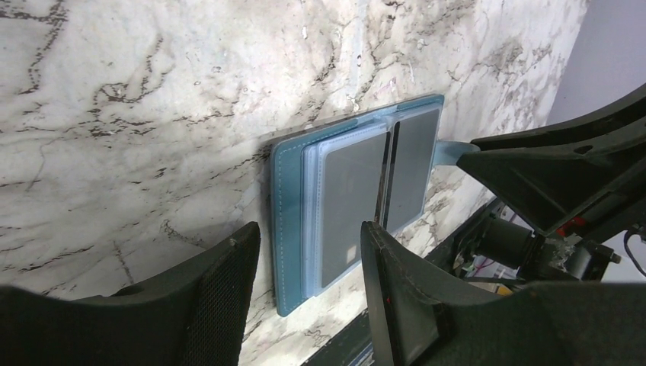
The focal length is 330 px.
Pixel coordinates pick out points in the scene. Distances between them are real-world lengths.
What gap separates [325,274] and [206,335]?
0.116m

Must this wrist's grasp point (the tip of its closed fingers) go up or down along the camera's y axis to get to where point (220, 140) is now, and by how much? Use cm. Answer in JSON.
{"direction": "up", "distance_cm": 3.6}

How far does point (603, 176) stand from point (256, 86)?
0.211 meters

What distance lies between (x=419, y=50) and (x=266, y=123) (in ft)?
0.401

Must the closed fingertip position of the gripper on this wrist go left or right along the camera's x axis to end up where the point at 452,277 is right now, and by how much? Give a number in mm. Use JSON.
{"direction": "right", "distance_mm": 40}

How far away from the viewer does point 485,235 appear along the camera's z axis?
0.471 metres

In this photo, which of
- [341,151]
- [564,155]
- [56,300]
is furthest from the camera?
[564,155]

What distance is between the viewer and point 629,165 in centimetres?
18.8

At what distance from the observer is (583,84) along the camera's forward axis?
587 millimetres

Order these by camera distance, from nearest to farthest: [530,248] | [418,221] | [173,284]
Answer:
[173,284]
[418,221]
[530,248]

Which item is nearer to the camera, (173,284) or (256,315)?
(173,284)

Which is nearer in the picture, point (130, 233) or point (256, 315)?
point (130, 233)

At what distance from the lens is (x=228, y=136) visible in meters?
0.128

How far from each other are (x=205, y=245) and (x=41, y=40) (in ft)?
0.282

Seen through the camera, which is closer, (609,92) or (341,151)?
(341,151)

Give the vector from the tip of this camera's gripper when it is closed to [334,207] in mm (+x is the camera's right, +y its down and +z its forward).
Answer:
(12, -8, 26)

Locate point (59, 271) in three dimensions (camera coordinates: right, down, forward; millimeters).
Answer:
(-82, 26, 100)

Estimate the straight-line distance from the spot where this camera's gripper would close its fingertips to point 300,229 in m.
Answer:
0.017

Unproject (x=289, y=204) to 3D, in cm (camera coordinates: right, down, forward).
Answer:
(-1.7, 0.8, 15.4)

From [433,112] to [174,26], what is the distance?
6.82 inches

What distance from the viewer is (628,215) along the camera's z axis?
0.640 ft

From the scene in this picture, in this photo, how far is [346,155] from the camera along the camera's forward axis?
166mm

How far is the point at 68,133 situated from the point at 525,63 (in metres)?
0.441

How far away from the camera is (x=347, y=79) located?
0.547ft

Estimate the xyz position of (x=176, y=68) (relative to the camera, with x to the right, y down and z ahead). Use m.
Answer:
(-0.048, -0.038, 0.105)

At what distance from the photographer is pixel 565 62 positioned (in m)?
0.554

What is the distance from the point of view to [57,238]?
9.7 cm
